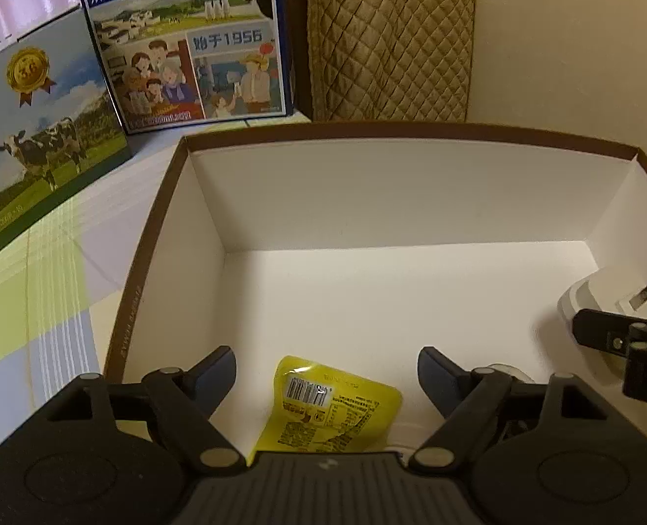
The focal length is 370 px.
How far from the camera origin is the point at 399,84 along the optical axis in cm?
59.6

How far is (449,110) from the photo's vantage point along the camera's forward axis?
0.709 metres

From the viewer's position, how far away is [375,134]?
0.210 meters

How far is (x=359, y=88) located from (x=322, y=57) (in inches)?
3.34

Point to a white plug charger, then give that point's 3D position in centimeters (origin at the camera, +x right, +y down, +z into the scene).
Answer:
(589, 294), at (13.9, 1.7, 15.5)

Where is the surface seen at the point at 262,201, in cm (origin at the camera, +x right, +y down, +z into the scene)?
(-4.3, -4.2, 25.1)

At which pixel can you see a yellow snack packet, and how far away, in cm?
(332, 408), 21.2 cm

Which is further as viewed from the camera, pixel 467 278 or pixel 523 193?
pixel 467 278

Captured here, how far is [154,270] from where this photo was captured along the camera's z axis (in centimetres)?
16.5

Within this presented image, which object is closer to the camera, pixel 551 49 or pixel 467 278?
pixel 467 278

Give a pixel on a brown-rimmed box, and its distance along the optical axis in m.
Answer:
[165, 225], 0.179 m

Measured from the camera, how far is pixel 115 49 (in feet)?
1.043

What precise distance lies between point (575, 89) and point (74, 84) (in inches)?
29.78

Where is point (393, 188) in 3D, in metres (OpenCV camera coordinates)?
(0.047, -0.050, 0.244)

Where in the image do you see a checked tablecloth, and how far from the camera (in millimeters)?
(37, 324), 258 millimeters

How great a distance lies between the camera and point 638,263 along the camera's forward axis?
21.8 centimetres

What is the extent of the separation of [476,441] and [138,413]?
0.278 ft

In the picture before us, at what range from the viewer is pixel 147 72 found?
350mm

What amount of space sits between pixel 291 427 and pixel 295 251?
14.0 cm

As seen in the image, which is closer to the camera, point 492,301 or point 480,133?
point 480,133

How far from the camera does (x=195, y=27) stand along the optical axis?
31.5cm
